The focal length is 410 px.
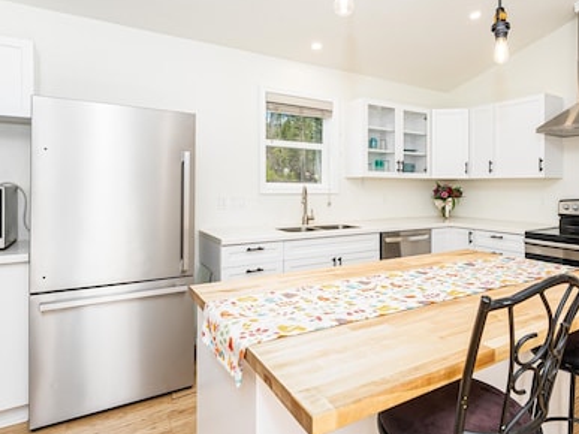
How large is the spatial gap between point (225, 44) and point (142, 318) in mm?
2222

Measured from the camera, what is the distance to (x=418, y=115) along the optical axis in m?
4.30

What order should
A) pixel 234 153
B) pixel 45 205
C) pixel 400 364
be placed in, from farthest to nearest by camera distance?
1. pixel 234 153
2. pixel 45 205
3. pixel 400 364

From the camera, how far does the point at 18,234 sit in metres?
3.07

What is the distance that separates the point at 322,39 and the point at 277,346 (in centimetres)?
305

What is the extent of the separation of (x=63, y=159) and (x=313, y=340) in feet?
6.65

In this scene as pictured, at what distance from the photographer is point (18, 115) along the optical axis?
2687 millimetres

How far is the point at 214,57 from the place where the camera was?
11.6 feet

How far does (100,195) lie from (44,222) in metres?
0.30

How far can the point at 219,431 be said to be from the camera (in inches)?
58.9

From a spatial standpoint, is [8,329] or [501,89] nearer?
[8,329]

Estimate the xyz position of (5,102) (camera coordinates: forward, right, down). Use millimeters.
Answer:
(2662, -1596, -674)

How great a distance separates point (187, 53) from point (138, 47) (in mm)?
357

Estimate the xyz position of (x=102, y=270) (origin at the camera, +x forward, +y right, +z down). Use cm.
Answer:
(267, -106, 30)

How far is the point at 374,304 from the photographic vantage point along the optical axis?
1458 millimetres

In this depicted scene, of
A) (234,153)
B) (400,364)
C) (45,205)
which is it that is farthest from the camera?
(234,153)

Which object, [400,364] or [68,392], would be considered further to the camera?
[68,392]

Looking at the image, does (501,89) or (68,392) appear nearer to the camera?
(68,392)

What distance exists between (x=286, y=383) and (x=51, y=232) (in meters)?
2.10

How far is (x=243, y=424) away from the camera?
126cm

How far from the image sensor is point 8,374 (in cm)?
262

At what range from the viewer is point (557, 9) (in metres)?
3.19

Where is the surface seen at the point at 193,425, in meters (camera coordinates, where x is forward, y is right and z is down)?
(2.55, -0.51, 1.17)
